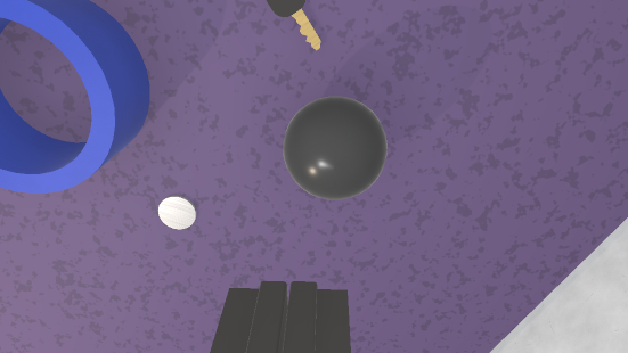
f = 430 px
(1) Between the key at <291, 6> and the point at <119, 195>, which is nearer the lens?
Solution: The key at <291, 6>.
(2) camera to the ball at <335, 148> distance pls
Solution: 21.0 cm.
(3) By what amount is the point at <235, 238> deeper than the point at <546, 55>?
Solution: 5.2 cm.
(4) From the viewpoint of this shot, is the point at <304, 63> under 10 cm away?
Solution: No.
